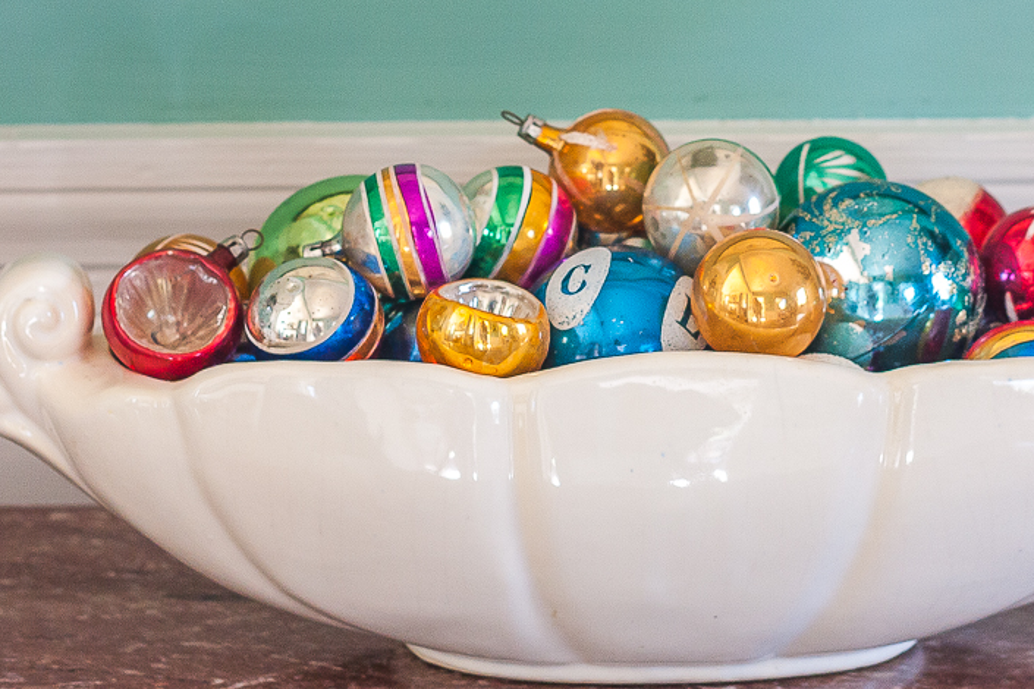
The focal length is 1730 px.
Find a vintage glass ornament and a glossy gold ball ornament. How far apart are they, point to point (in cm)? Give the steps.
Vintage glass ornament: pixel (892, 274), depth ≈ 53.7 cm
Glossy gold ball ornament: pixel (600, 164), depth ≈ 58.6 cm
Gap across the image ≈ 10.0 cm
Depth gap = 58.6 - 53.7 = 4.9 cm
Total distance = √(gap across the image² + depth gap²) = √(10.0² + 4.9²) = 11.1 cm
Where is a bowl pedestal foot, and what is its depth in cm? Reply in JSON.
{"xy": [663, 672], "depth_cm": 53.9}
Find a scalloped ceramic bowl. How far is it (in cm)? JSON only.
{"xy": [654, 485], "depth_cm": 48.3}
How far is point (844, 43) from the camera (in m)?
0.745
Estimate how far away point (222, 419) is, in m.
0.490
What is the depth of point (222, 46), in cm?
73.8
